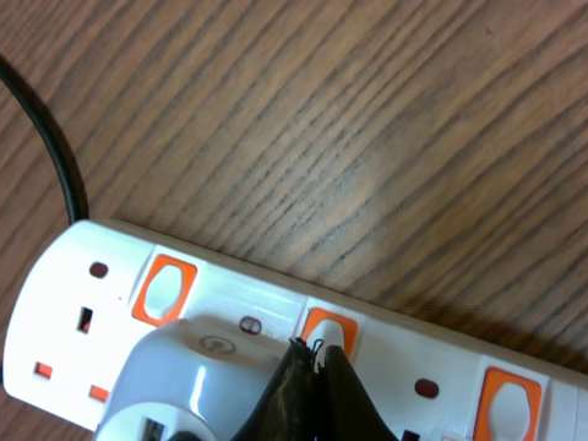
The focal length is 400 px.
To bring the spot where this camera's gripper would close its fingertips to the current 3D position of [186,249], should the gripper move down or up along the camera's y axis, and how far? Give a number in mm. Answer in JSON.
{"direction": "up", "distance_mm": 25}

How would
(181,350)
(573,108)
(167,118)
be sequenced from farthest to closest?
(167,118), (573,108), (181,350)

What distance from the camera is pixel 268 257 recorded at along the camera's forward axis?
14.9 cm

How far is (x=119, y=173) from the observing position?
165 mm

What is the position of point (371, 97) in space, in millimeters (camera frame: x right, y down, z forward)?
(28, -44, 140)

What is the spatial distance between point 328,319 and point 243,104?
0.085 m

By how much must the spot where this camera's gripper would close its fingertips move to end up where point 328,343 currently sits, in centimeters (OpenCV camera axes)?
(0.4, 0.3, 2.5)

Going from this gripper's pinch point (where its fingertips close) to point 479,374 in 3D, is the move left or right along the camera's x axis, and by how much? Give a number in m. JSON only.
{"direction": "right", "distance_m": 0.047}

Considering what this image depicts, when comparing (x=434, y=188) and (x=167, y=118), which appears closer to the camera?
(x=434, y=188)

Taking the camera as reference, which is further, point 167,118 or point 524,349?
point 167,118

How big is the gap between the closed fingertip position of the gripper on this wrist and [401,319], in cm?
4.3

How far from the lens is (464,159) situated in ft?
0.434

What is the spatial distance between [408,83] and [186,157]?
8.7cm

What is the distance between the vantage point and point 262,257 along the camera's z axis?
0.150 m

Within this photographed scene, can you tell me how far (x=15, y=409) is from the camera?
0.179 metres

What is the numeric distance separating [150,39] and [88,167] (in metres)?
0.057

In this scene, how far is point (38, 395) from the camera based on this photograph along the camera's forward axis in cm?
13.8

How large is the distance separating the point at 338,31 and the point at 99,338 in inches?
5.24

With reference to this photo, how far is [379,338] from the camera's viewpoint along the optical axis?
0.118 m

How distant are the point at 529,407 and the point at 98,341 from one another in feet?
0.434

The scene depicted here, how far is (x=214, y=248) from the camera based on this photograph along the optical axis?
0.506 feet

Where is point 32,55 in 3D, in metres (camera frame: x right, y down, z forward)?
(-0.110, -0.070, 0.175)

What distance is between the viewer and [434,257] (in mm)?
135

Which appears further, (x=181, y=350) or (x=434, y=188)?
(x=434, y=188)

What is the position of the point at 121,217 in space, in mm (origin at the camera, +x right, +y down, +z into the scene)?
(-69, -1, 164)

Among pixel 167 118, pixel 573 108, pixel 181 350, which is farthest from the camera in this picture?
pixel 167 118

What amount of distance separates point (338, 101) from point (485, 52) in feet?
0.173
